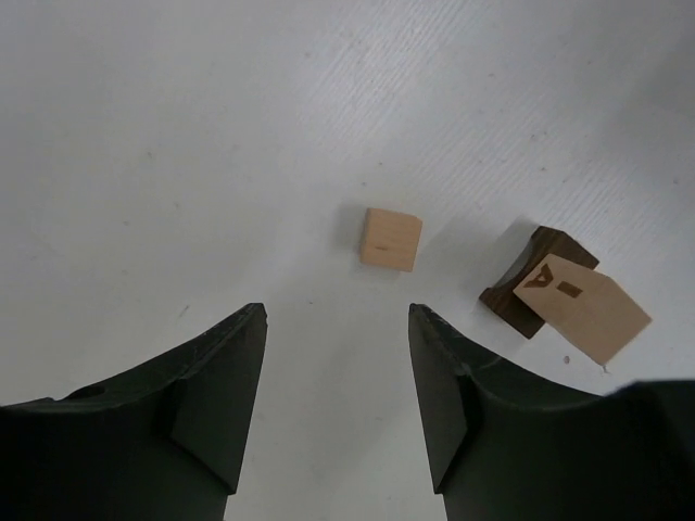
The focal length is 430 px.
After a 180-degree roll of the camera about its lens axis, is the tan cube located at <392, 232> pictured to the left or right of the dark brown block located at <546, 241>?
right
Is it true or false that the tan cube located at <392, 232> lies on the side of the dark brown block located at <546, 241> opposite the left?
false
